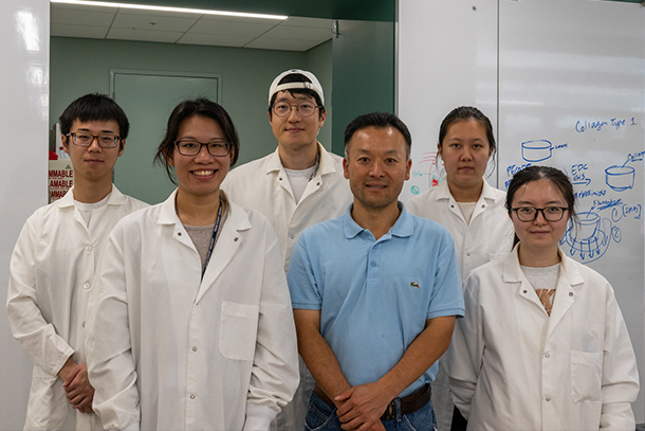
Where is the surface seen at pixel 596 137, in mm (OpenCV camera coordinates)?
(1694, -483, 3498)

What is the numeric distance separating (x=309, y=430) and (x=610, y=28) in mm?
3137

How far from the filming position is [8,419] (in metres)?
2.58

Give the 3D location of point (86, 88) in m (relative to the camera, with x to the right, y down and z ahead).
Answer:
(-2.69, -1.45, 6.46)

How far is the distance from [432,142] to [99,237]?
6.39 ft

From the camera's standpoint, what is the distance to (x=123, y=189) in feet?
21.3

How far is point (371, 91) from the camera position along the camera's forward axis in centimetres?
346

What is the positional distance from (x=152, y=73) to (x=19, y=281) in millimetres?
5028

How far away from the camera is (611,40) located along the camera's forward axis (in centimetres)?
355

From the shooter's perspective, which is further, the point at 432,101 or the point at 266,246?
the point at 432,101

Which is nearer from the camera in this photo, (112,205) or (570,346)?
(570,346)

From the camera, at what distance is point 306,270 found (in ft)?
6.04

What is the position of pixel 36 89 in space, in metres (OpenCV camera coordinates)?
(-1.35, -0.59, 2.67)

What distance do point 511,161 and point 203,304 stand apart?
2336 millimetres

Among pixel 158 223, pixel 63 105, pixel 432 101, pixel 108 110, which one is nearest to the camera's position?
pixel 158 223

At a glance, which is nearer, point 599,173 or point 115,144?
point 115,144

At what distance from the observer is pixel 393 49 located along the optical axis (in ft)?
10.6

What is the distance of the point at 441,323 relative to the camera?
178 centimetres

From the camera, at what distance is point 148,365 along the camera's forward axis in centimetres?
163

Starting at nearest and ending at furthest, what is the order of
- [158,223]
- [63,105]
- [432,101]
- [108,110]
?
[158,223], [108,110], [432,101], [63,105]

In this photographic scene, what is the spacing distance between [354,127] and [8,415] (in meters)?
2.07

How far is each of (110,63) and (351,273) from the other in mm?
5736

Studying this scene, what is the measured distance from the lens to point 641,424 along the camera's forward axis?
350 cm
